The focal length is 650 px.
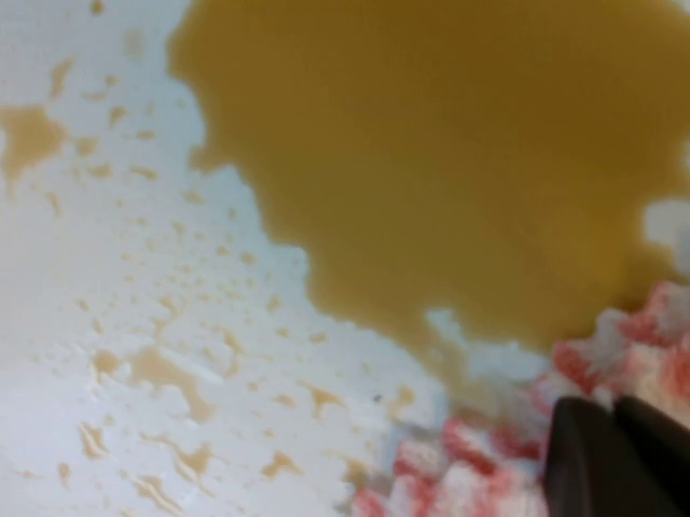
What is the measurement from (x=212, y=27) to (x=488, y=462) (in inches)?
4.04

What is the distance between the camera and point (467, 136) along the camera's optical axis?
0.409ft

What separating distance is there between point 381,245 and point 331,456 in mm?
46

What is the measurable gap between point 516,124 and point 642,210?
1.08 inches

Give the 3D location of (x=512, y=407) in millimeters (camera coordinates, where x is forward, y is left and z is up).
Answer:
(128, -34, -28)

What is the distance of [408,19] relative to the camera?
0.125m

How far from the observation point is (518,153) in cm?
12.3

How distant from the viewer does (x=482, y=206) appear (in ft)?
0.412

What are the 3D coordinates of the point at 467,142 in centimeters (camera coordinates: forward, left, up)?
(12.5, -2.5, 2.4)

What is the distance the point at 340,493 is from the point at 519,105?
0.086 metres

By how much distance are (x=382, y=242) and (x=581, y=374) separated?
0.045 m

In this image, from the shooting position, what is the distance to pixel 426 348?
0.131m

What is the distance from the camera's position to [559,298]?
124 mm

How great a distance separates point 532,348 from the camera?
0.127 metres

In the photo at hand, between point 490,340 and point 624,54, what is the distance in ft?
0.189

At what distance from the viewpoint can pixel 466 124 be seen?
4.90 inches

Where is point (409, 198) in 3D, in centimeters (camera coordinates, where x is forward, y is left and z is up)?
(12.9, -1.4, 1.3)

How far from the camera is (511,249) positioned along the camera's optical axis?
0.411ft
